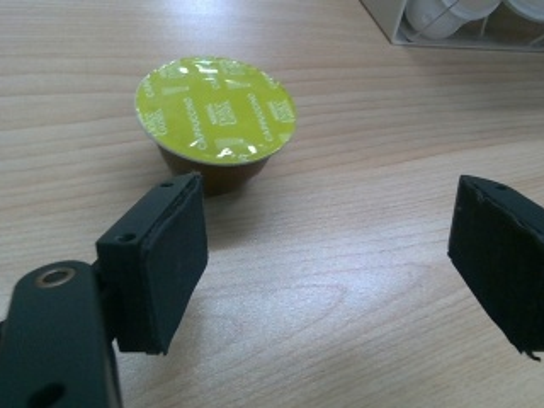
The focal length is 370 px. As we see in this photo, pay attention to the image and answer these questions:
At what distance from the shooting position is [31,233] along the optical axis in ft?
0.424

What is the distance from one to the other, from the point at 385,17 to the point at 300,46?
74 mm

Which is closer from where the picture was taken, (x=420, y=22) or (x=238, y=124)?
(x=238, y=124)

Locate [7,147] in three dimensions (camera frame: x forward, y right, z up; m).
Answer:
(0.147, -0.098, 0.021)

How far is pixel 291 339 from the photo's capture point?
0.123 metres

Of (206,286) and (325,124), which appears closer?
(206,286)

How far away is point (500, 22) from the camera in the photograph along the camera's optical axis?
0.799 ft

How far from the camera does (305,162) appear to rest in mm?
169

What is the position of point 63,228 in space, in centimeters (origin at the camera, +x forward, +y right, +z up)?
(13.2, -7.0, -0.8)

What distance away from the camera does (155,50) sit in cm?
19.5

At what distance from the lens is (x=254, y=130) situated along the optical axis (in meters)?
0.125

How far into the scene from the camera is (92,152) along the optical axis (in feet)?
0.498

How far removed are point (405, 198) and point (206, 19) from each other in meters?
0.155

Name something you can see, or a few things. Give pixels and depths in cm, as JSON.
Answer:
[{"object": "coffee capsule", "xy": [216, 121], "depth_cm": 12.5}]

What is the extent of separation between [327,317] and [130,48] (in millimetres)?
162

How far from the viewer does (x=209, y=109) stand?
127mm

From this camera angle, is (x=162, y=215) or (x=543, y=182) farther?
(x=543, y=182)
